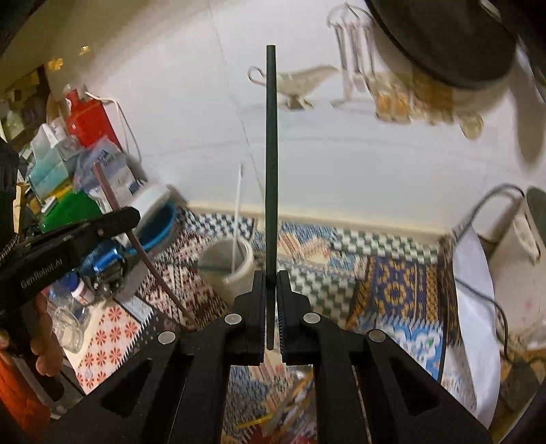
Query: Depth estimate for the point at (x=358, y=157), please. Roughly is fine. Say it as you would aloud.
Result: twelve inches
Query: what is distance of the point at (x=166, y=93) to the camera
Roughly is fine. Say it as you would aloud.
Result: thirteen inches
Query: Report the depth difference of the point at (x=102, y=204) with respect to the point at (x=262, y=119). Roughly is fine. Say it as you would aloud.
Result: two inches
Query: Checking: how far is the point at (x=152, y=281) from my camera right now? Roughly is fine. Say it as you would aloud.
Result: seventeen inches
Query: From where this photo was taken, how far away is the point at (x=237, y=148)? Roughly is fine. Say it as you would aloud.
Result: fifteen inches
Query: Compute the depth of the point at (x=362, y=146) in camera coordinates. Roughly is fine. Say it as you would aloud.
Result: eleven inches
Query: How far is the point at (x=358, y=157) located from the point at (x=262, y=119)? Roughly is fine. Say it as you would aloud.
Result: seven inches
